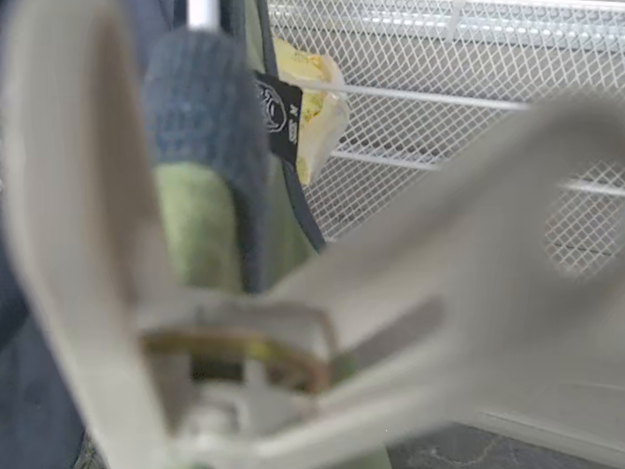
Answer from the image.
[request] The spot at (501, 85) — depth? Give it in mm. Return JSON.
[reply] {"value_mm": 466}
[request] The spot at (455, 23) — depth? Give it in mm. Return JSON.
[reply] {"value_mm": 452}
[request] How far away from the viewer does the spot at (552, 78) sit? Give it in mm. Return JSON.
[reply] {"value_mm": 454}
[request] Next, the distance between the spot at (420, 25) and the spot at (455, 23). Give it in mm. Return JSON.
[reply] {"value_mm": 23}
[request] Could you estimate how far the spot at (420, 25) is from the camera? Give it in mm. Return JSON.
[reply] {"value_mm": 456}
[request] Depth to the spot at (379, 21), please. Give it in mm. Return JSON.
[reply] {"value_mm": 459}
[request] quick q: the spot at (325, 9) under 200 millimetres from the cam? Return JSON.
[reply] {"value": false}
